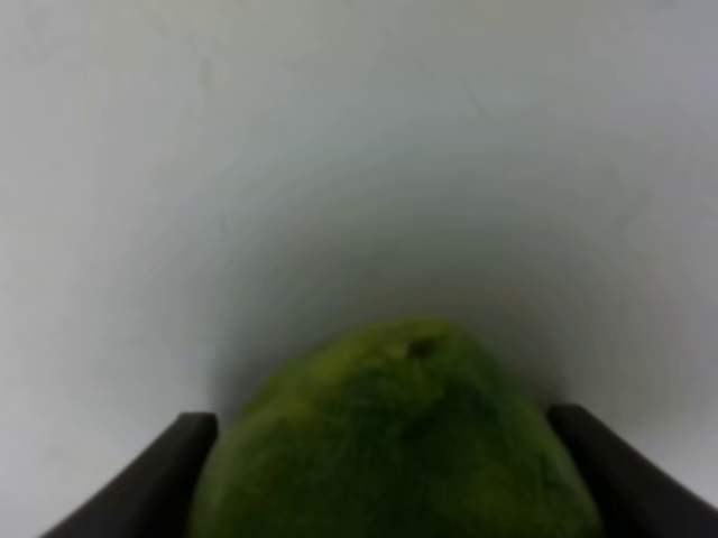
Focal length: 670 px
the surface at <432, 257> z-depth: 4.6 in
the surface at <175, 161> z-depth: 4.5 in
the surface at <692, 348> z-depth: 4.7 in
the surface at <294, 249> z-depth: 4.6 in
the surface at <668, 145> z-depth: 4.4 in
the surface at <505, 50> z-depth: 4.2 in
